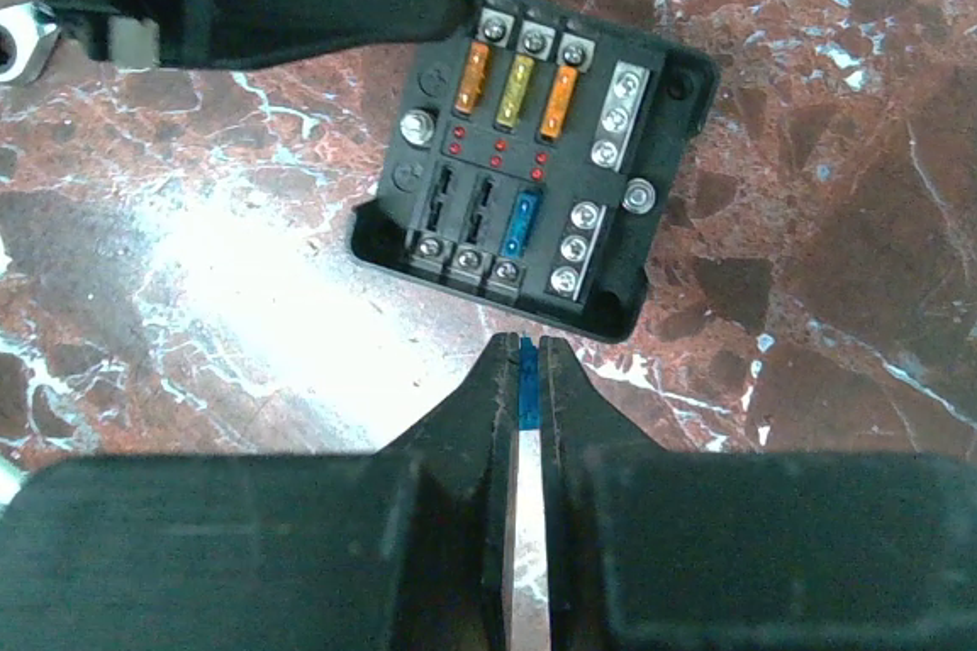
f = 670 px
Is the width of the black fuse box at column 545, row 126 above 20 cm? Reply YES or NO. NO.
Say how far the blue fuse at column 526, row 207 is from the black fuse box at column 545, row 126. Roughly 2.4 cm.
